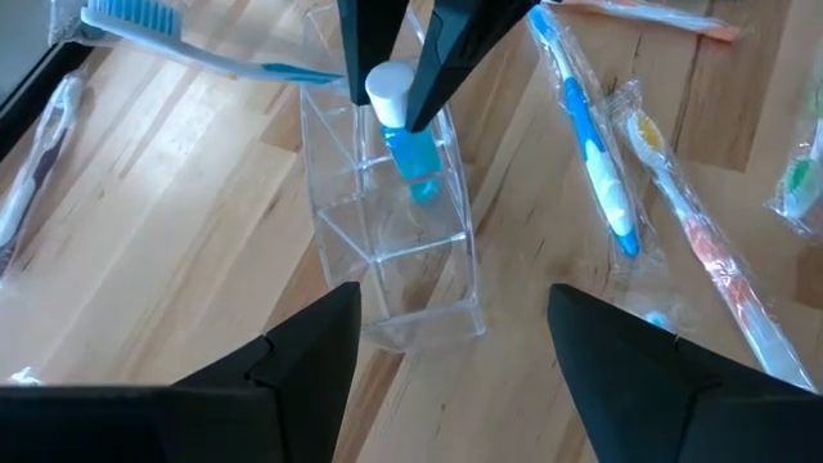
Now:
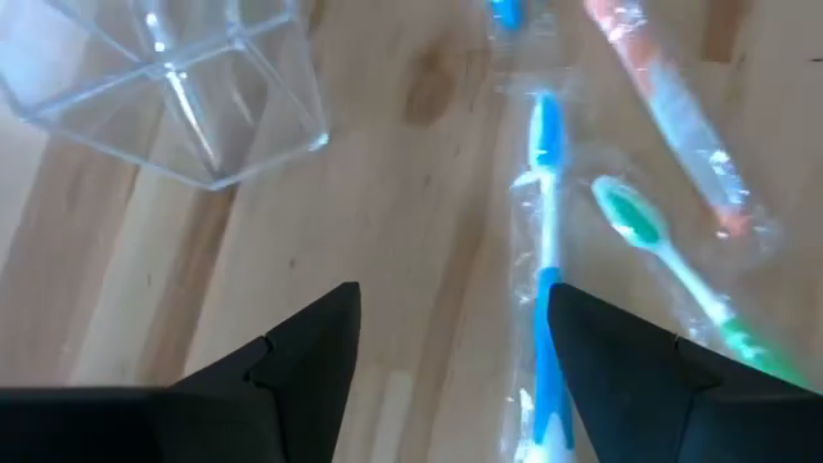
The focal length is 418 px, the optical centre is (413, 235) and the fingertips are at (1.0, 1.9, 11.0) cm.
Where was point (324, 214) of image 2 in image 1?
[474, 388]
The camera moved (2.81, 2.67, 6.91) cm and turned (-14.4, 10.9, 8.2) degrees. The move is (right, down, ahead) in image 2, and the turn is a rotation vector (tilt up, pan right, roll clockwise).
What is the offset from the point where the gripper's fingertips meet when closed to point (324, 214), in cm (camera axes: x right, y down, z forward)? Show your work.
In image 1: (474, 388)
Lens distortion: small
With the camera's turn undone = (474, 388) rotated by (14.4, -10.9, -8.2) degrees = (405, 272)
Disparity in x = 405 - 324 = 81 px
Pixels from centre = 405 - 413 = -8 px
Depth = (focal length * move right - pixels from centre * move ahead) / disparity = (418 * 2.81 - (-8) * 6.91) / 81 = (1174.58 - (-55.28)) / 81 = 1229.86 / 81 = 15.2 cm
Right of the camera = (x - centre x) * depth / focal length = (324 - 413) * 15.2 / 418 = -3.2 cm
Down from the camera = (y - centre y) * depth / focal length = (214 - 235) * 15.2 / 418 = -0.8 cm
From the fingertips = (right, down, depth) - fingertips = (-3.2, -0.8, 15.2) - (1.0, 1.9, 11.0) = (-4.2, -2.7, 4.2) cm
Is that point where the fingertips would close? no
